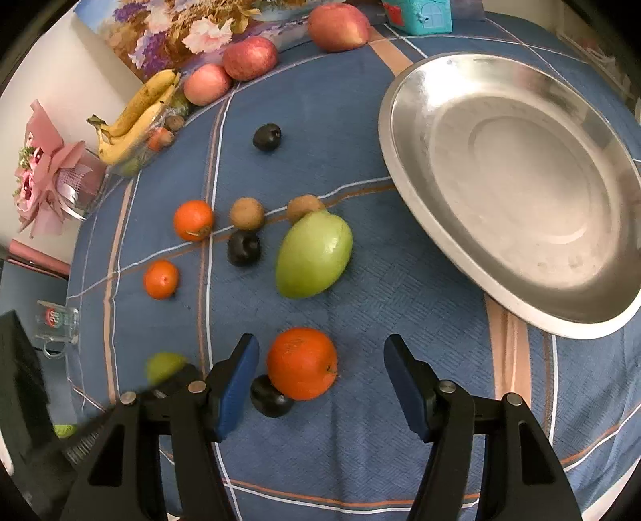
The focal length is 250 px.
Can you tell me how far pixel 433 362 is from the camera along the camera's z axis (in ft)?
0.378

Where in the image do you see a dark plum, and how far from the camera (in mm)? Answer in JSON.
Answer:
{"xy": [271, 396], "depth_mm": 125}

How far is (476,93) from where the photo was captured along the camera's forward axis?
0.132m

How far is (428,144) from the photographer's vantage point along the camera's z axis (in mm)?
139

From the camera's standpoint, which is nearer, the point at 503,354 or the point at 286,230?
the point at 503,354

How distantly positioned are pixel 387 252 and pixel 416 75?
14.0 cm

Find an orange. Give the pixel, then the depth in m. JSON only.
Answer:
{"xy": [301, 363], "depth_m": 0.111}

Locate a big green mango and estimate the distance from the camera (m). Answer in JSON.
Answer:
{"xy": [315, 255], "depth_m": 0.121}

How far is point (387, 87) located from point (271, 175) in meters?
0.130

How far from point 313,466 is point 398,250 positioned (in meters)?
0.145

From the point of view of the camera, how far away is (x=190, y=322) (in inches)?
7.19

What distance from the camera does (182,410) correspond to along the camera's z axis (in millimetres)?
59

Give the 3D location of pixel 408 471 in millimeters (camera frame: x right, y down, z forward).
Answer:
(52, 114, 101)

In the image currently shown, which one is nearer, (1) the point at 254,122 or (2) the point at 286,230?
(2) the point at 286,230

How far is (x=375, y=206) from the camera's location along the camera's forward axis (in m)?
0.147

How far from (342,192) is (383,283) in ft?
0.219

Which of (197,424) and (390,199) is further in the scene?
(390,199)

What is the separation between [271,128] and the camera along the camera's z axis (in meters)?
0.180

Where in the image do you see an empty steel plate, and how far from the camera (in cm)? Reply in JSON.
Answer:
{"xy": [521, 180], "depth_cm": 11.5}

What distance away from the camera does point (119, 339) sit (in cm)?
22.5

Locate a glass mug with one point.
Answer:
(56, 325)

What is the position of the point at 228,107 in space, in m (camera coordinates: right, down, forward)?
(-0.114, -0.210, 0.241)
